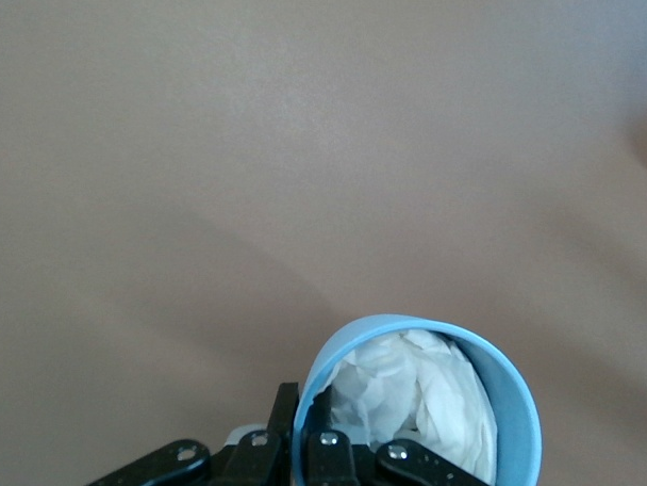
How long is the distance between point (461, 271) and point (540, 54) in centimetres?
15.6

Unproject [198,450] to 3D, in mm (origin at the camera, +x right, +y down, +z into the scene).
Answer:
(-34, 56, 111)

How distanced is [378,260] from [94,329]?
19.5cm

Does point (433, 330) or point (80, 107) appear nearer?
point (433, 330)

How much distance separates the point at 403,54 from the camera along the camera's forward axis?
274 mm

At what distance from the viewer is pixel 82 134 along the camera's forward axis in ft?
0.872

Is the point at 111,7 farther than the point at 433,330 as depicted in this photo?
Yes

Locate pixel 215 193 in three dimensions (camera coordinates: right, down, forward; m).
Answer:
(-0.071, -0.032, 0.272)

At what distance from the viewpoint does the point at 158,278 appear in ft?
0.897

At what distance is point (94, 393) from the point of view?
0.905 feet

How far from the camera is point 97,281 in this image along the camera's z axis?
27.2cm

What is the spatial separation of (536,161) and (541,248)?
0.061 meters

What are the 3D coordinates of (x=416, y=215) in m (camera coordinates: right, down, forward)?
(0.063, -0.018, 0.280)

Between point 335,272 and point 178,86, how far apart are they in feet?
0.517

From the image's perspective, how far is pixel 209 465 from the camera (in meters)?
0.111

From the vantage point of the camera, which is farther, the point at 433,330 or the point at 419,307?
the point at 419,307

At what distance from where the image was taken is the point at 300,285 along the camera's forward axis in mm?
278

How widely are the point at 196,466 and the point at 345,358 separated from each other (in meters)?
0.064

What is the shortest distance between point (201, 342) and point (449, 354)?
0.183 meters

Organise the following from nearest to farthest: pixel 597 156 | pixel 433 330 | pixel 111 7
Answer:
pixel 433 330 → pixel 111 7 → pixel 597 156

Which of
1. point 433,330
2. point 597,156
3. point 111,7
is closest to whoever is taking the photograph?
point 433,330

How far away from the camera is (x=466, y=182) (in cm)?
28.1

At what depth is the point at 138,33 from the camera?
264mm
